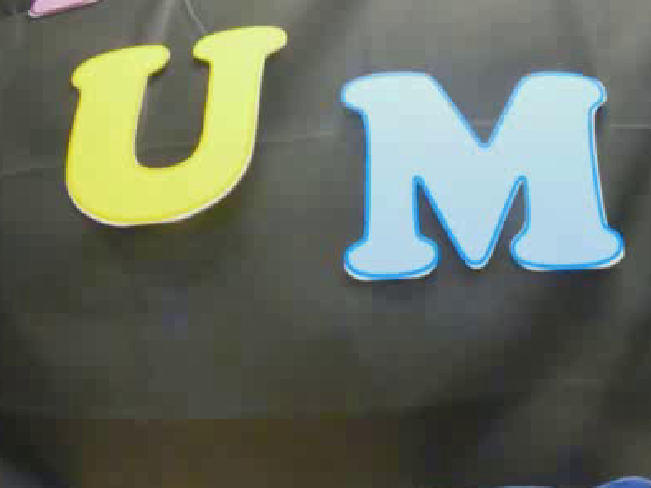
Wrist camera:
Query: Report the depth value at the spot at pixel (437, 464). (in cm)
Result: 63.4 centimeters
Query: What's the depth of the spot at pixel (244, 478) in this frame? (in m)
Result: 0.672 meters
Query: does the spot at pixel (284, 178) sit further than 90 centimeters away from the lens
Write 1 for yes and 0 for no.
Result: 0
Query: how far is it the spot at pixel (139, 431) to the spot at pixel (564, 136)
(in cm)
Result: 76.6 centimeters
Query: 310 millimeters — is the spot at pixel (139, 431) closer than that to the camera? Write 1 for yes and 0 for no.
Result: 0
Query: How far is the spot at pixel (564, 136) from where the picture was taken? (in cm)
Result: 66.0 centimeters
